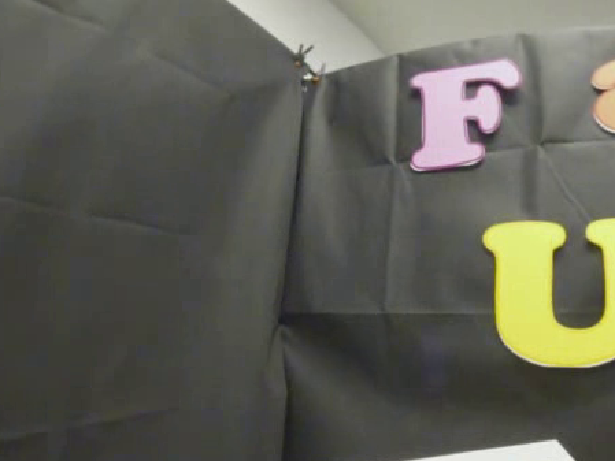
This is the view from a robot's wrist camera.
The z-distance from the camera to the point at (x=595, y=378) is 65.7 centimeters.
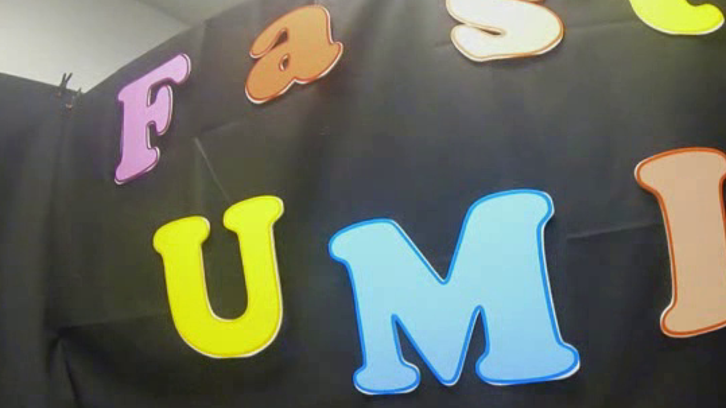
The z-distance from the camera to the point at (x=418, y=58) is 69.5 centimeters.
